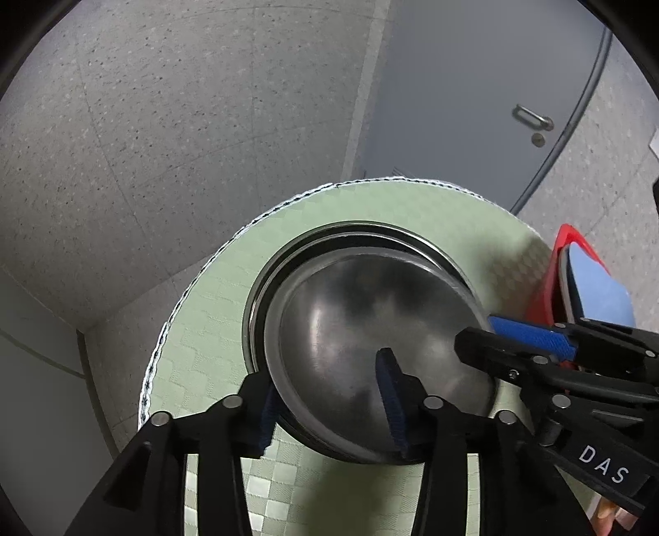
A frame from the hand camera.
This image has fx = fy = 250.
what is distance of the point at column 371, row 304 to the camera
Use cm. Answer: 14.4
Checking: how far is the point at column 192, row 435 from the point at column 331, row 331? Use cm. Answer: 8.9
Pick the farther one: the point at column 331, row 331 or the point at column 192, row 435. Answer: point at column 331, row 331
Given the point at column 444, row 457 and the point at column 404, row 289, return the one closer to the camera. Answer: point at column 444, row 457
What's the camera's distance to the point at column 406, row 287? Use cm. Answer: 14.5
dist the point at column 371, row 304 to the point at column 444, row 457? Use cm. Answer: 10.0
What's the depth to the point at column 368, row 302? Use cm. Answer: 14.3
